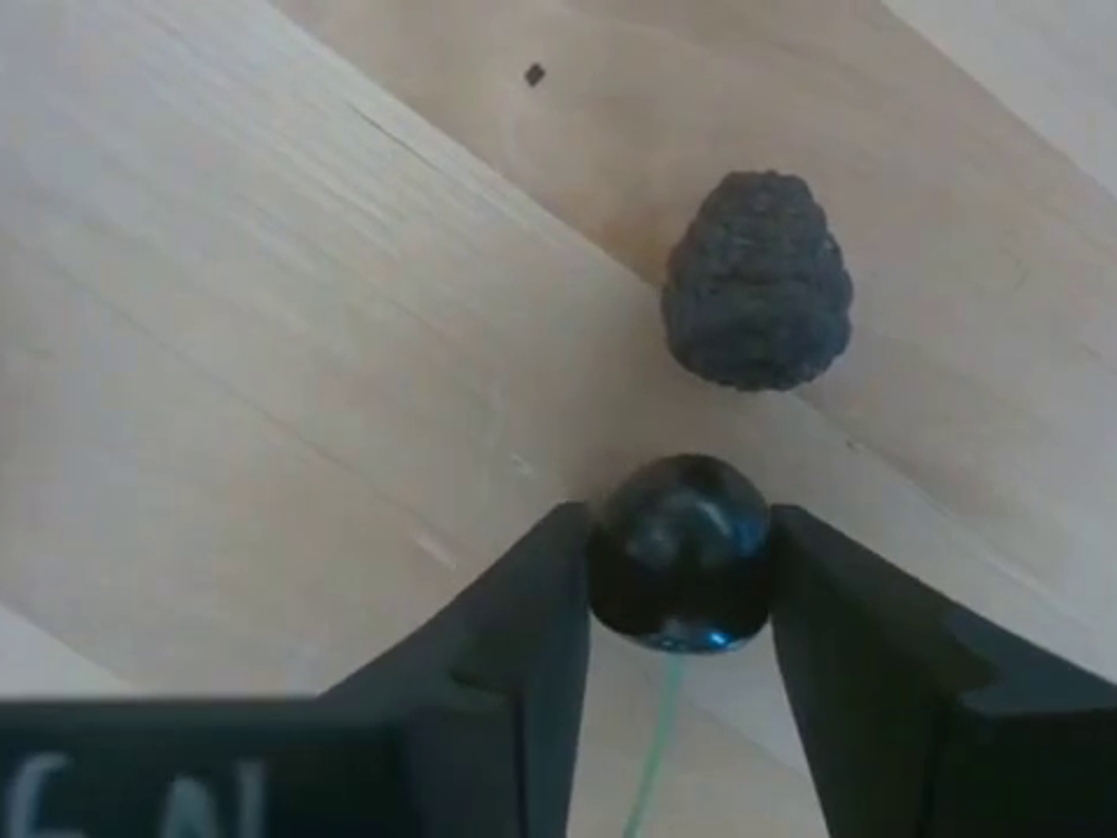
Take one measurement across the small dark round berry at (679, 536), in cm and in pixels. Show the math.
Actual size ≈ 2.6 cm
Opposite edges: (679, 455), (679, 652)
Apparent size = 652 - 455 = 197 px
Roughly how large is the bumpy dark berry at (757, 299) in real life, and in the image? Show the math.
Actual size ≈ 2.6 cm
Opposite edges: (757, 173), (757, 389)
Apparent size = 389 - 173 = 216 px
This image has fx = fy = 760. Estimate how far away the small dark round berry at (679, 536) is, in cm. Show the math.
Distance from the camera = focal length * actual size / apparent size = 760 * 2.6 / 197 = 10.0 cm
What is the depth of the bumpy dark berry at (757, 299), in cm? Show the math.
Distance from the camera = focal length * actual size / apparent size = 760 * 2.6 / 216 = 9.1 cm
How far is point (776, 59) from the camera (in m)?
0.096
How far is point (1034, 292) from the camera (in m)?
0.101
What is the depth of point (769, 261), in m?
0.086
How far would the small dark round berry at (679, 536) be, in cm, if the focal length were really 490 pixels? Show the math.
Distance from the camera = focal length * actual size / apparent size = 490 * 2.6 / 197 = 6.5 cm
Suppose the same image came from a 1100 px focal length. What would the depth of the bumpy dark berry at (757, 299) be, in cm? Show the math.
Distance from the camera = focal length * actual size / apparent size = 1100 * 2.6 / 216 = 13.2 cm
